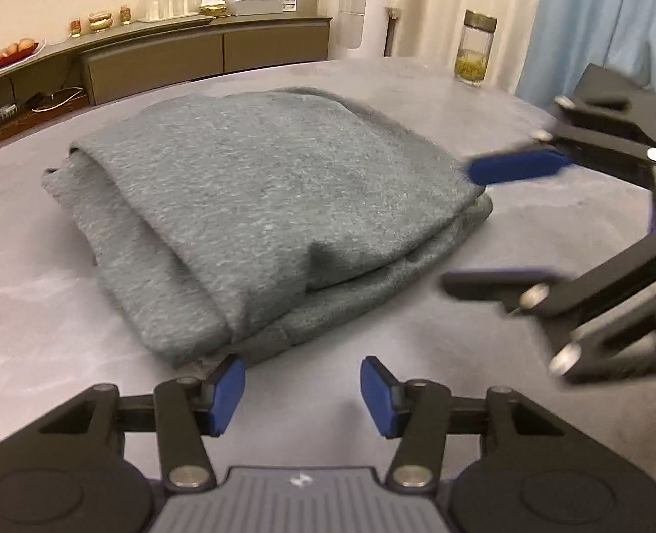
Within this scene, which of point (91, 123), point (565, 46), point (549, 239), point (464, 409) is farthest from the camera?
point (565, 46)

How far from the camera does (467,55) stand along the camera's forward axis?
0.609 meters

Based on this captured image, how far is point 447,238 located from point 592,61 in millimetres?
1792

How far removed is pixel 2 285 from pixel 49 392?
0.345 ft

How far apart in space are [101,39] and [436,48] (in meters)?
1.639

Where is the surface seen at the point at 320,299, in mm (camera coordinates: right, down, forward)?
(-4, 16, 185)

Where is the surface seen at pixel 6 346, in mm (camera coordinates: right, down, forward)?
(-186, 45, 158)

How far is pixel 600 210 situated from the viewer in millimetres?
355

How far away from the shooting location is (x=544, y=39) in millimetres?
1345

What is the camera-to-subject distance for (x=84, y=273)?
20.7cm

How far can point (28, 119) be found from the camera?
1026 mm

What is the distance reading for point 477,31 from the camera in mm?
569

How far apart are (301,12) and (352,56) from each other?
1.194 ft

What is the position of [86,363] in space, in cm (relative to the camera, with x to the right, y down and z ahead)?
(-12.4, 5.0, 16.3)

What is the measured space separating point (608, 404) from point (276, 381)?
20.4cm

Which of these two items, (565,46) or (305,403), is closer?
(305,403)

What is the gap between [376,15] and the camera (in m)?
1.656

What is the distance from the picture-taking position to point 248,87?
0.469 m

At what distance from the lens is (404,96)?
0.503 metres

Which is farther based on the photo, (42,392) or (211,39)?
(211,39)

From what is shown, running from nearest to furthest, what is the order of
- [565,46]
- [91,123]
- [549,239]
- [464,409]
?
[464,409], [549,239], [91,123], [565,46]

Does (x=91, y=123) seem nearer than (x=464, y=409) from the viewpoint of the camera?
No

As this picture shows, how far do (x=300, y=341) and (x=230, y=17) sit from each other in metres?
1.744
